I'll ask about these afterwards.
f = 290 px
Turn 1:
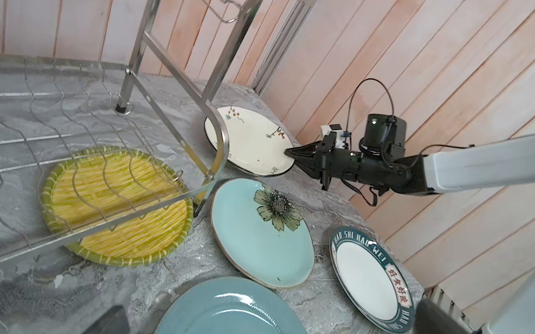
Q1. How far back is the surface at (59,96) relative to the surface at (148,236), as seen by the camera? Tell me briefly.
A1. 88mm farther.

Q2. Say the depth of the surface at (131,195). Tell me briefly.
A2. 403mm.

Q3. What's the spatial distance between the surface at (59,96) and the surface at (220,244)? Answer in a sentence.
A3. It's about 341mm.

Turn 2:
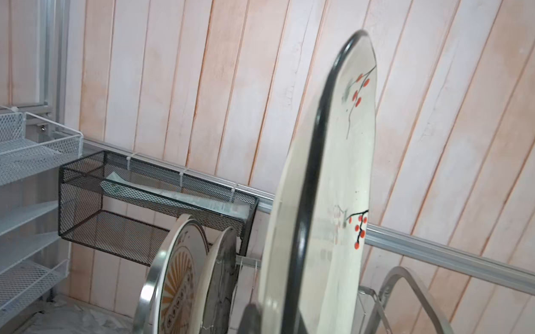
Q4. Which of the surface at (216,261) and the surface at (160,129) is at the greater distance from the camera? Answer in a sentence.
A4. The surface at (160,129) is more distant.

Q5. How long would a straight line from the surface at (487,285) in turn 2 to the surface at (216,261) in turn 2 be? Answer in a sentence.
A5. The distance is about 603mm.

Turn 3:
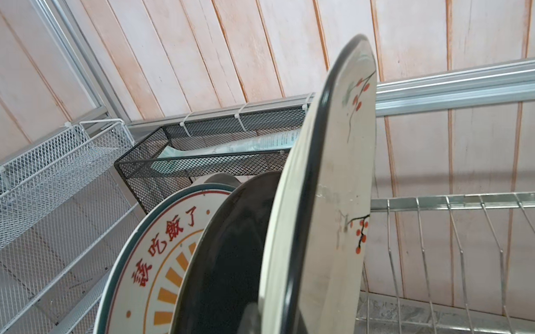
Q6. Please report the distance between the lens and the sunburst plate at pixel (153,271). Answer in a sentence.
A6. It's 166mm away.

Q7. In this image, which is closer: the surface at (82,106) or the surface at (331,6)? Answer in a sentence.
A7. The surface at (331,6) is closer to the camera.

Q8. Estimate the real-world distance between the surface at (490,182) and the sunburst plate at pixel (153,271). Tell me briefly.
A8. Approximately 418mm.

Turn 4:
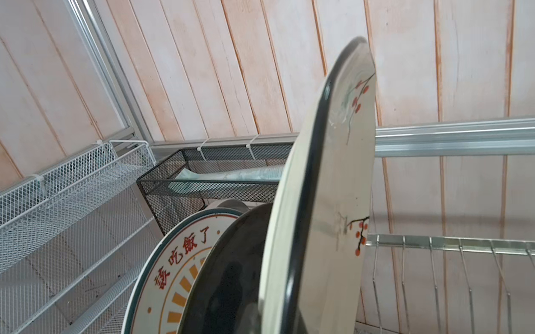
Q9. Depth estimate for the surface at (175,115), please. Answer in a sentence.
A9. Its depth is about 587mm.

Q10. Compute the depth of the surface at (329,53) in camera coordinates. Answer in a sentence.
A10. The camera is 393mm from the surface at (329,53).

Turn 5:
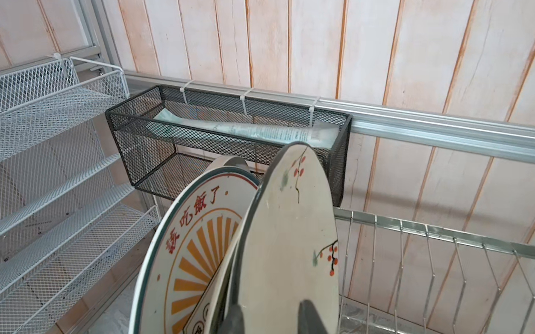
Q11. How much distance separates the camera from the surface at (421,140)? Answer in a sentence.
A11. I'd say 360mm.

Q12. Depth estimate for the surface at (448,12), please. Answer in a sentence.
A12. It's roughly 317mm from the lens.

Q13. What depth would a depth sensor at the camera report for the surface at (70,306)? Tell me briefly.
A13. Approximately 459mm.

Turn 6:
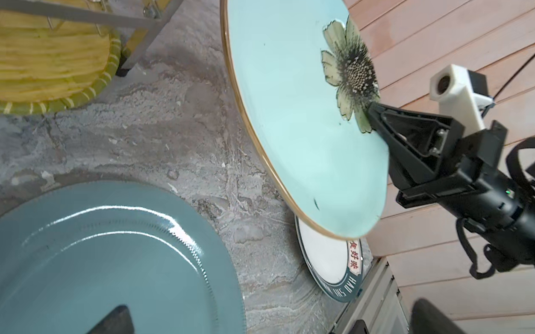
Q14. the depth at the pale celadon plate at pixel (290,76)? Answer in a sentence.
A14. The pale celadon plate at pixel (290,76) sits about 201mm away.

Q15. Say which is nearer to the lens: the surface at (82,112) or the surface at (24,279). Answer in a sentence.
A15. The surface at (24,279) sits closer.

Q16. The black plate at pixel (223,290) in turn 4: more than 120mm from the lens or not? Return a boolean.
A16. true

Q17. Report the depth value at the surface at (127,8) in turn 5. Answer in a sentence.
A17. The camera is 484mm from the surface at (127,8) in turn 5.

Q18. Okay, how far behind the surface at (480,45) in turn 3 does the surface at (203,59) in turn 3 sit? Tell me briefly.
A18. by 148mm

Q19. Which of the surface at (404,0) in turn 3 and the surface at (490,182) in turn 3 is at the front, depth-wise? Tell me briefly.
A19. Looks like the surface at (404,0) in turn 3.

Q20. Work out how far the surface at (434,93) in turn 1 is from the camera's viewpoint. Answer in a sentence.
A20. It's roughly 670mm from the lens.

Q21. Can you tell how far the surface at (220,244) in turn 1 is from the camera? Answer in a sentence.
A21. It's 416mm away.

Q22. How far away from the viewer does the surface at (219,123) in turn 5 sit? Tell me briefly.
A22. Close to 394mm.

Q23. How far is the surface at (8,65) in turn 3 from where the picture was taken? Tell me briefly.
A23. Depth: 445mm.

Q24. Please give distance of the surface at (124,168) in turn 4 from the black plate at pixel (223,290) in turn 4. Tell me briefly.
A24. ~370mm

